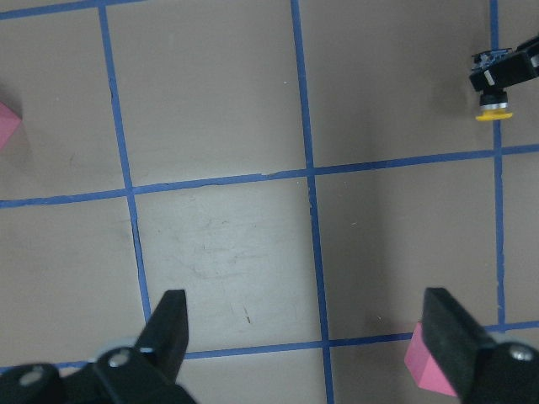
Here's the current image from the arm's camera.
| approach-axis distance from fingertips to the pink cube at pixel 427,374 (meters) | 0.283 |
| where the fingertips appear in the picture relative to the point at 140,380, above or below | above |
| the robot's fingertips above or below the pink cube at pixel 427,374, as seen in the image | above |
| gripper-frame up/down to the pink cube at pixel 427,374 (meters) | 0.237 down |
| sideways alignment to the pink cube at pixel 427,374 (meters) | 0.167 right |
